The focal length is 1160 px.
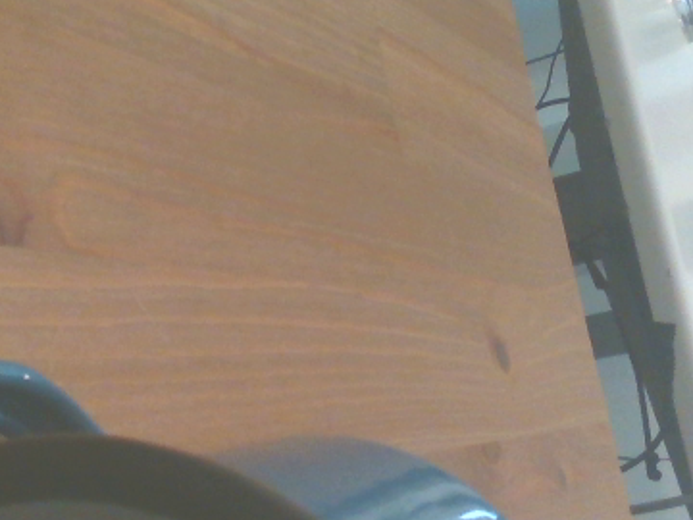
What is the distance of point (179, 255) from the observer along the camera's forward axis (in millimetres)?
247

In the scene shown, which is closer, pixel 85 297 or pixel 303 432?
pixel 85 297

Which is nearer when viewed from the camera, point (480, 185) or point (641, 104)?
point (480, 185)

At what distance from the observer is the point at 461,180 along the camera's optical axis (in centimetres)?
42.7

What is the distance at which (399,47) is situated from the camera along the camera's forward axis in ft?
1.324

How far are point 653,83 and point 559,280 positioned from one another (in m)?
0.279

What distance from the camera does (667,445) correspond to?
67.4cm

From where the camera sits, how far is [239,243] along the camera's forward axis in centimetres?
27.1

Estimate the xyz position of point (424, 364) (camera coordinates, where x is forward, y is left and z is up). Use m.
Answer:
(0.353, -0.023, -0.031)

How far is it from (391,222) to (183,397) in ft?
0.449

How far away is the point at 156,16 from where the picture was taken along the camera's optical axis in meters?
0.262

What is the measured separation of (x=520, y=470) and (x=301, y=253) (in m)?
0.149

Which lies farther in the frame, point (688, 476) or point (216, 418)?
point (688, 476)

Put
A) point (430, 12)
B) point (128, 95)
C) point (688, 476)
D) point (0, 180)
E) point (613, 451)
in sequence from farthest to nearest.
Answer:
point (688, 476)
point (613, 451)
point (430, 12)
point (128, 95)
point (0, 180)

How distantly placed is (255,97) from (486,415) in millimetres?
148

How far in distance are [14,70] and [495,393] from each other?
23.7cm

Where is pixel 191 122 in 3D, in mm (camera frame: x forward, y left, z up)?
(265, 36, 32)

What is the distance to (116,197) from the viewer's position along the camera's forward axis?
231mm

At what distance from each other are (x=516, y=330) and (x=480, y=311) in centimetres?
3.5

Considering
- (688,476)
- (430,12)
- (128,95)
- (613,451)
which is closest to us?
(128,95)

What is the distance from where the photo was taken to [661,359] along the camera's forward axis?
66.5cm

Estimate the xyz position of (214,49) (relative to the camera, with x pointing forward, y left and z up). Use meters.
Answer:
(0.283, 0.032, 0.052)

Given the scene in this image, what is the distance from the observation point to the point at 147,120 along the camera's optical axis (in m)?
0.248
